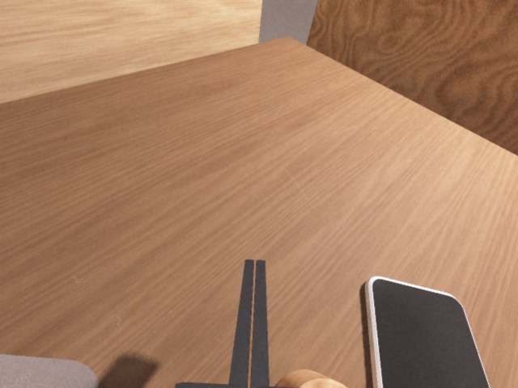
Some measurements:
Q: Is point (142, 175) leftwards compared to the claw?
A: yes
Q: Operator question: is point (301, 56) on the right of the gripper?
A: yes
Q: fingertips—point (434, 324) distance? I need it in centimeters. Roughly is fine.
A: 14 centimeters
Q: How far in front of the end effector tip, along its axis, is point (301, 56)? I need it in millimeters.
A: 369 millimeters
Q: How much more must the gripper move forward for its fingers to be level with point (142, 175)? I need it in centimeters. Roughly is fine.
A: 11 centimeters
